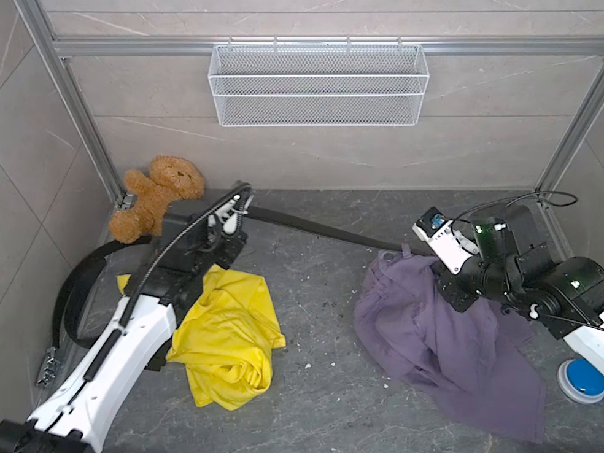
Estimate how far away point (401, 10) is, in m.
0.891
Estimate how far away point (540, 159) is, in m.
1.193
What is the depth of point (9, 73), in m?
0.835
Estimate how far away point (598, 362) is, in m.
0.462
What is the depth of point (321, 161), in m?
1.190
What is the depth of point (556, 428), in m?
0.842
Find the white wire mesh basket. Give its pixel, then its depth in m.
(286, 77), 0.991 m
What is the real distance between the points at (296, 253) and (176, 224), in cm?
53.8
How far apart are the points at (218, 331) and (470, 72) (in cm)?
77.9
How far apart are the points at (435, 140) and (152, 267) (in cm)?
82.5
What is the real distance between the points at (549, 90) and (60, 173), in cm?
114.4
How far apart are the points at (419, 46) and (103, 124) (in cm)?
76.7
